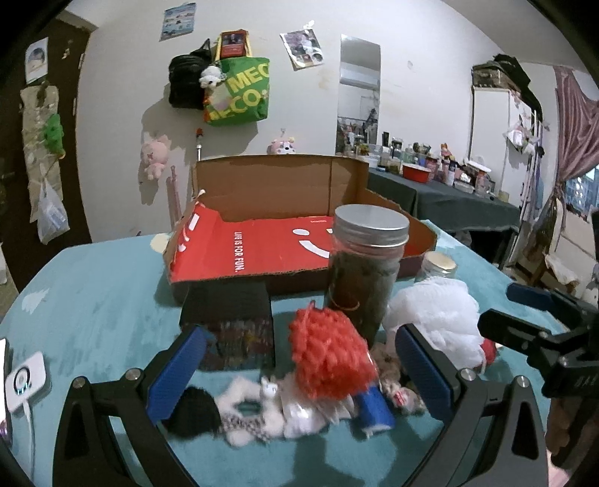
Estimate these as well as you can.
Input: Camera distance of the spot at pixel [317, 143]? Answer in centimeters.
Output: Around 124.7 centimeters.
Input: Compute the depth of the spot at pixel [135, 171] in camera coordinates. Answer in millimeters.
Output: Its depth is about 1042 millimeters.
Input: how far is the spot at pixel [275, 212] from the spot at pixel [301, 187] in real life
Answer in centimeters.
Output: About 7.6 centimeters, straight-line.
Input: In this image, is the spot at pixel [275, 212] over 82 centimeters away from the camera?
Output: no
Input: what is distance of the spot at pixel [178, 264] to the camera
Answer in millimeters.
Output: That's 248 millimeters.
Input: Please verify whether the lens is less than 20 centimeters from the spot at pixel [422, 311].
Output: yes
